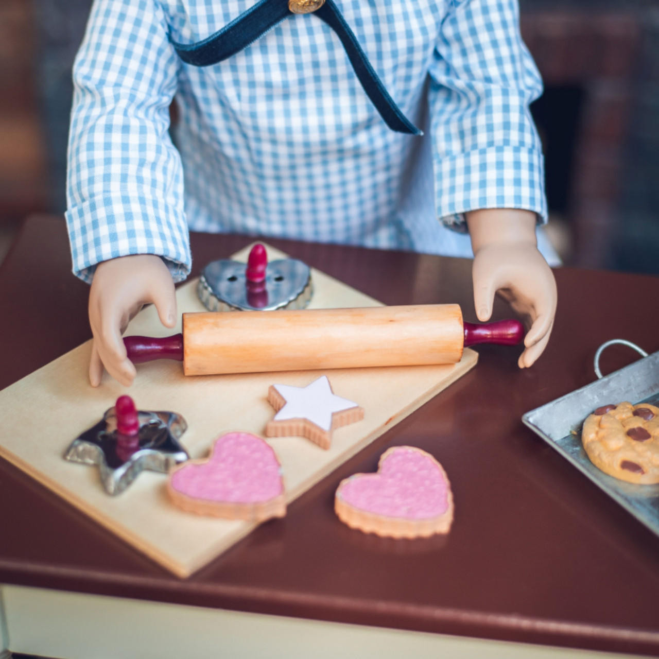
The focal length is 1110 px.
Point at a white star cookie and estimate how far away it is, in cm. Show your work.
Position in the image: (310, 411)
Edges: (267, 401), (363, 413)
Size in the image = √((363 - 267)² + (413 - 401)²) = 97 px
Physical size ≈ 2.8 cm
Depth = focal length · physical size / size in the image = 1110 · 2.8 / 97 = 32.0 cm
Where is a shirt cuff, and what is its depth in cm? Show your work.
Position in the image: (127, 234)
Edges: (69, 231), (188, 237)
Size in the image = √((188 - 69)² + (237 - 231)²) = 119 px
Physical size ≈ 3.9 cm
Depth = focal length · physical size / size in the image = 1110 · 3.9 / 119 = 36.4 cm
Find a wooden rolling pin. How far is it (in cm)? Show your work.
Position in the image: (322, 337)
Edges: (127, 347), (522, 331)
Size in the image = √((522 - 127)² + (347 - 331)²) = 395 px
Physical size ≈ 12.4 cm
Depth = focal length · physical size / size in the image = 1110 · 12.4 / 395 = 34.8 cm
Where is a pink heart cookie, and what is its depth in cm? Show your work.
Position in the image: (397, 496)
Edges: (334, 504), (450, 491)
Size in the image = √((450 - 334)² + (504 - 491)²) = 117 px
Physical size ≈ 3.2 cm
Depth = focal length · physical size / size in the image = 1110 · 3.2 / 117 = 30.4 cm
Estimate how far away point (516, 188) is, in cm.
38.9
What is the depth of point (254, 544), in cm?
29.8
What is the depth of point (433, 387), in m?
0.349
